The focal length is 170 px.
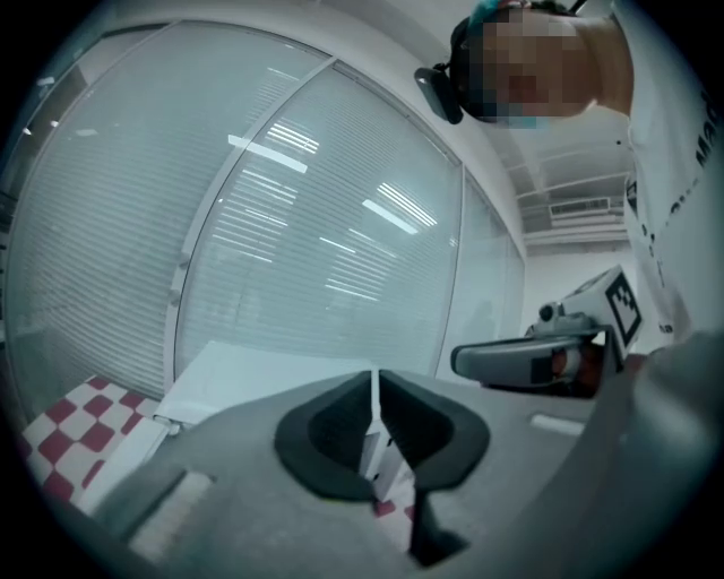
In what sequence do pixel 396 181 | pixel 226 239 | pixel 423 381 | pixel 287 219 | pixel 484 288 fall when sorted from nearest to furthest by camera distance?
pixel 423 381, pixel 226 239, pixel 287 219, pixel 396 181, pixel 484 288

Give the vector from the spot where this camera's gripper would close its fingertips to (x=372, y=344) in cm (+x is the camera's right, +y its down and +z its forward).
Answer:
(1.7, 16.6, 53.9)

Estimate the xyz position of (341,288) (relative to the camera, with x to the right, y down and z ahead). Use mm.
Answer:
(-87, 2, 576)

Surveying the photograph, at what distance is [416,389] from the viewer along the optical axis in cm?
7.6

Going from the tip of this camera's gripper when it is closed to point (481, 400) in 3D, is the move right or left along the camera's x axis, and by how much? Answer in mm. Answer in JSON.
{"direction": "right", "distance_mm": 38}

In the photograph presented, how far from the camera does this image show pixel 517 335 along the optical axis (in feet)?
6.856

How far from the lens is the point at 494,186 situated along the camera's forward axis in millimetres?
1488

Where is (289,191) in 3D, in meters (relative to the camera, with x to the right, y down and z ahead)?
(-0.246, -0.309, 0.473)

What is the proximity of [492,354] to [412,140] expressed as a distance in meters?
1.154

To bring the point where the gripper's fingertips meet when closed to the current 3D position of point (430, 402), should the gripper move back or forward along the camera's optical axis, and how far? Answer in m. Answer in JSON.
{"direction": "back", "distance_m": 0.047}

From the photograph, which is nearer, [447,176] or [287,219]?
[287,219]

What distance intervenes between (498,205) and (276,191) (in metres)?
2.130

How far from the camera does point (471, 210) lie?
44.28 inches

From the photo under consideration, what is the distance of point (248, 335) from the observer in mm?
418

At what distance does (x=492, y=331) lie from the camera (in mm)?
1390

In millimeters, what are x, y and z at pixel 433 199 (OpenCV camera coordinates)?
(380, -504, 864)

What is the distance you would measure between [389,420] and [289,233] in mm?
527

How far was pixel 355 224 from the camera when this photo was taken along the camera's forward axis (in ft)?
1.980

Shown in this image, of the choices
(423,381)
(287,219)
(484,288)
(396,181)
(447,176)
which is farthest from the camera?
(484,288)

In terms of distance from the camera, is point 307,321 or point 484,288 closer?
point 307,321

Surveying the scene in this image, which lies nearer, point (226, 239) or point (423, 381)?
point (423, 381)

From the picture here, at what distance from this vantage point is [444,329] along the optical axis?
91.4 cm

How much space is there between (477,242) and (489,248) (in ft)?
0.869

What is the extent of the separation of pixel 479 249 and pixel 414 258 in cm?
79.1

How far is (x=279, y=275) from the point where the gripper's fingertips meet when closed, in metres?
0.454

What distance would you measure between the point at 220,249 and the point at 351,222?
0.430m

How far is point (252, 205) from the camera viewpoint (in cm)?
41.8
